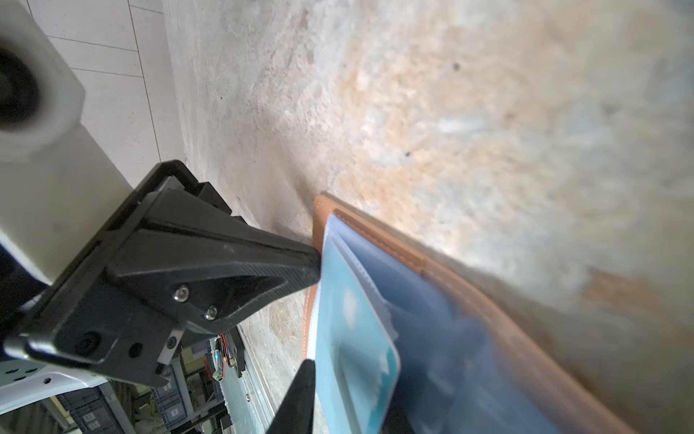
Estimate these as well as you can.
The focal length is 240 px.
Tell me how far into the scene the point at <272, 109> sits, measured from the camera. about 14 centimeters
what is distance of the point at <415, 107> to the camera about 7 centimeters
Not the pixel distance, the real one: how far is the point at <242, 383> from the point at <202, 264>? about 35 centimeters
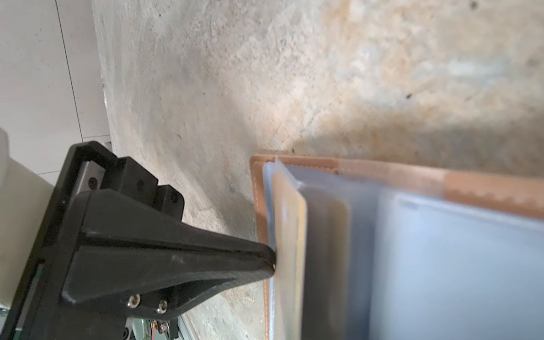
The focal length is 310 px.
Tell me how far into the scene the point at <474, 148> sits, measured from the camera. about 7 centimeters
what is distance of the point at <414, 154> to the camera about 8 centimeters
Not the pixel distance, the real one: how far is the point at <414, 154> from the point at <68, 177>? about 15 centimeters
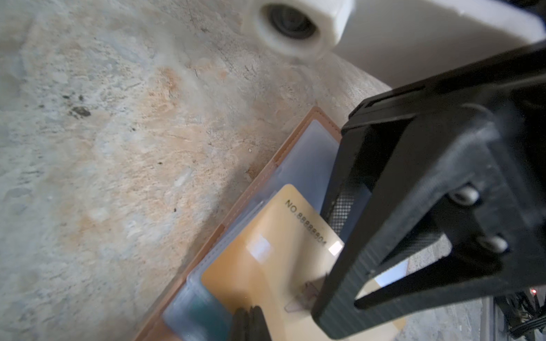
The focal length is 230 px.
Tell me how far into the scene the point at <200, 81> sits, measured from the camera. about 13 centimeters
what is distance of the point at <5, 212> to the camera about 7 centimeters
Not the pixel distance, the real one: how far is the point at <219, 87> from the point at <180, 193>? about 7 centimeters
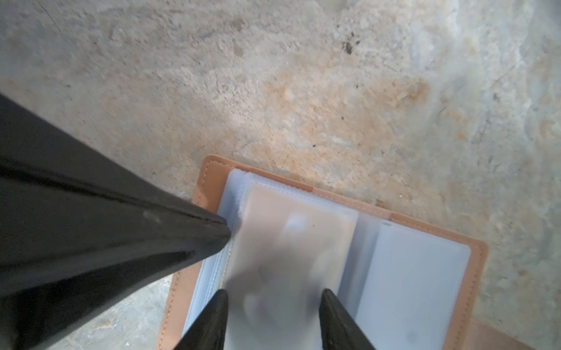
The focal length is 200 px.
Tell me how far into the scene the point at <403, 87> sits, measured from the camera. about 11 centimeters
what is distance of the point at <481, 102> to the camera about 11 centimeters
Not the pixel distance, the real one: how far is the point at <465, 135> from the point at <368, 64>? about 7 centimeters
